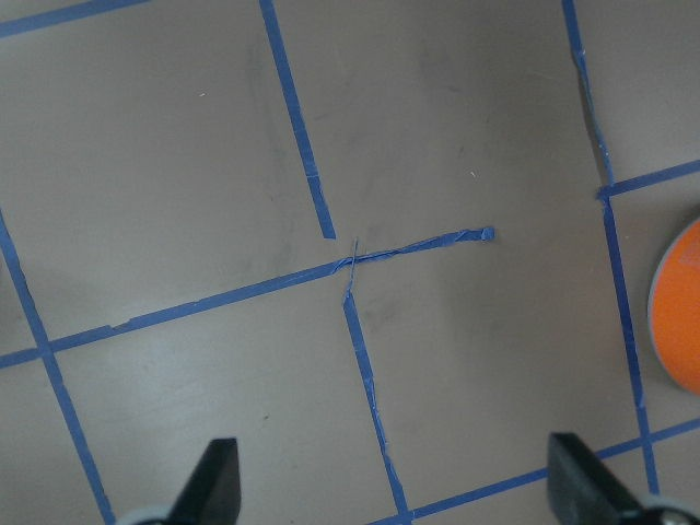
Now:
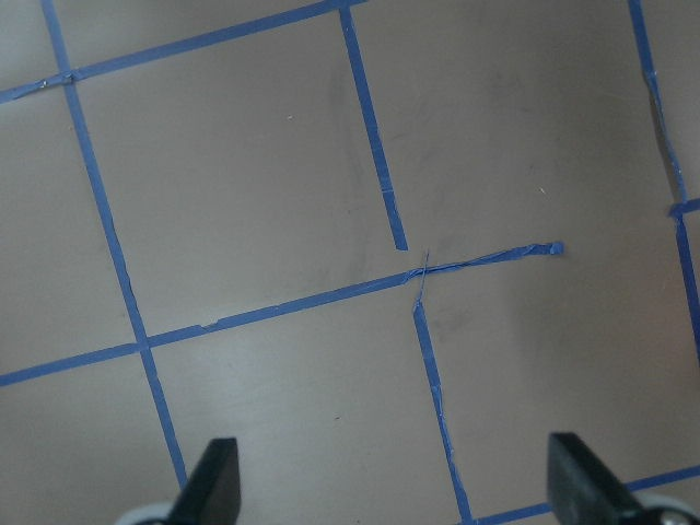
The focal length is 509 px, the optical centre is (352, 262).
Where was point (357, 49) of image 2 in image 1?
[274, 20]
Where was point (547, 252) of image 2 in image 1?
[478, 237]
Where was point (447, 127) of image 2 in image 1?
[374, 107]
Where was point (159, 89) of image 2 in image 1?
[48, 61]
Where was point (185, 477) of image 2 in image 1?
[101, 490]
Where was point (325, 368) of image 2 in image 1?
[251, 365]
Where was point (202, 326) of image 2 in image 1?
[113, 327]
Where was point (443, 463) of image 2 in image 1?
[377, 456]
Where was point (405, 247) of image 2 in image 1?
[332, 235]
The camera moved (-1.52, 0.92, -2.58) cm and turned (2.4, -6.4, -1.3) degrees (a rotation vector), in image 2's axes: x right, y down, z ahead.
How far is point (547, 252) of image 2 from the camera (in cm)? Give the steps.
Match in image 1: (478, 237)
Lens distortion: small
Without the rotation = (478, 237) rotated by (-2.4, 6.4, 1.3) degrees = (540, 261)
Parallax in y = 261 - 252 = 9 px, too small to triangulate
Depth ≈ 44.4 cm
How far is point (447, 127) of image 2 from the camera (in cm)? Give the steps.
Match in image 1: (374, 107)
Lens distortion: small
Without the rotation = (374, 107) rotated by (-2.4, 6.4, 1.3) degrees = (434, 130)
Parallax in x = 434 - 447 = -13 px
Pixels from centre = 434 - 352 = 82 px
Depth = (focal length · move right - pixels from centre · move ahead) / parallax = (509 · (-1.52) - 82 · (-2.58)) / (-13) = (-773.68 - (-211.56)) / (-13) = -562.12 / (-13) = 43.2 cm
